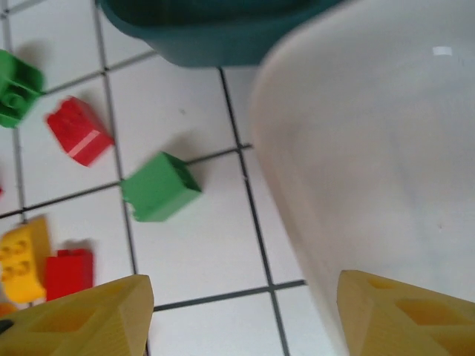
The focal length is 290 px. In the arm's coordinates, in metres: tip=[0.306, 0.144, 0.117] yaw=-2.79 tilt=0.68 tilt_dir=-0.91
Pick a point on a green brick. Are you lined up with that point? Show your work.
Green brick: at (162, 187)
Spot straight below the gripper: (282, 258)
Error right in the image: about -0.072 m
Error up in the image: about 0.049 m
Image right, in the arm's axes = (cos(yaw), sin(yaw)) = (cos(-2.79), sin(-2.79)) = (-0.939, -0.344)
Image up, in the arm's axes = (-sin(yaw), cos(yaw)) = (0.344, -0.939)
Move = error right * image right + error up * image up = -0.072 * (-0.939, -0.344) + 0.049 * (0.344, -0.939) = (0.084, -0.021) m
New position = tip + move = (0.306, 0.144) + (0.084, -0.021) = (0.390, 0.123) m
Length of the move = sqrt(0.084^2 + (-0.021)^2) = 0.087 m
Lined up (within 0.02 m)? 0.087 >= 0.02, so no
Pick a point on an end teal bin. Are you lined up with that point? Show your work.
End teal bin: at (194, 33)
Spot straight below the gripper: (282, 258)
Error right in the image: about -0.036 m
Error up in the image: about 0.129 m
Image right, in the arm's axes = (cos(yaw), sin(yaw)) = (cos(-2.79), sin(-2.79)) = (-0.939, -0.344)
Image up, in the arm's axes = (-sin(yaw), cos(yaw)) = (0.344, -0.939)
Move = error right * image right + error up * image up = -0.036 * (-0.939, -0.344) + 0.129 * (0.344, -0.939) = (0.078, -0.109) m
New position = tip + move = (0.306, 0.144) + (0.078, -0.109) = (0.384, 0.035) m
Length of the move = sqrt(0.078^2 + (-0.109)^2) = 0.134 m
Lined up (within 0.02 m)? 0.134 >= 0.02, so no
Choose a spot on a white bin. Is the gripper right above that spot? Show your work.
White bin: at (364, 105)
Spot straight below the gripper: (282, 258)
Error right in the image: about 0.061 m
Error up in the image: about 0.101 m
Image right, in the arm's axes = (cos(yaw), sin(yaw)) = (cos(-2.79), sin(-2.79)) = (-0.939, -0.344)
Image up, in the arm's axes = (-sin(yaw), cos(yaw)) = (0.344, -0.939)
Move = error right * image right + error up * image up = 0.061 * (-0.939, -0.344) + 0.101 * (0.344, -0.939) = (-0.023, -0.116) m
New position = tip + move = (0.306, 0.144) + (-0.023, -0.116) = (0.283, 0.028) m
Length of the move = sqrt((-0.023)^2 + (-0.116)^2) = 0.118 m
Lined up (within 0.02 m)? 0.118 >= 0.02, so no
